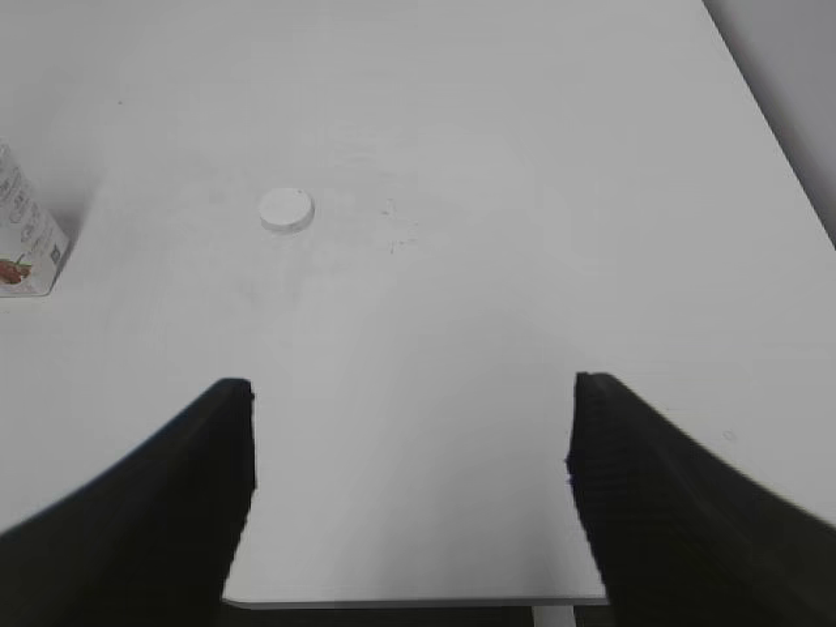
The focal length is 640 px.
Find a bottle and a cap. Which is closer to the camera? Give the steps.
Bottle: at (25, 242), depth: about 40.9 cm
Cap: at (288, 210), depth: about 47.5 cm
Depths: 40.9 < 47.5
Answer: bottle
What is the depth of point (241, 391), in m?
0.11
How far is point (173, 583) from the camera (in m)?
0.08
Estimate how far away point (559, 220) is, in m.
0.47
